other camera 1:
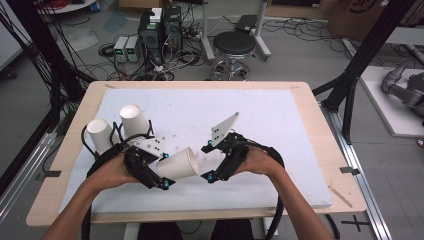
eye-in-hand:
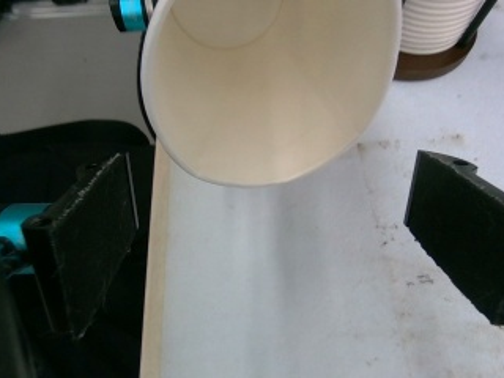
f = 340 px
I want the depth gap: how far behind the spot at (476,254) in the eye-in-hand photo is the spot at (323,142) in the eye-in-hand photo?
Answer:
1.7 inches.
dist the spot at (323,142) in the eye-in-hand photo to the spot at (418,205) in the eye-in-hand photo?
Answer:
1.5 inches.
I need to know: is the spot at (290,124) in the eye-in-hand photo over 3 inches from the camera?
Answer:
Yes.
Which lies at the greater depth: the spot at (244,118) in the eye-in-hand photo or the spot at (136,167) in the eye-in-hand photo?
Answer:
The spot at (136,167) in the eye-in-hand photo.
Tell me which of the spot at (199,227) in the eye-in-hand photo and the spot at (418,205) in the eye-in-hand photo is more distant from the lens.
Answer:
The spot at (199,227) in the eye-in-hand photo.
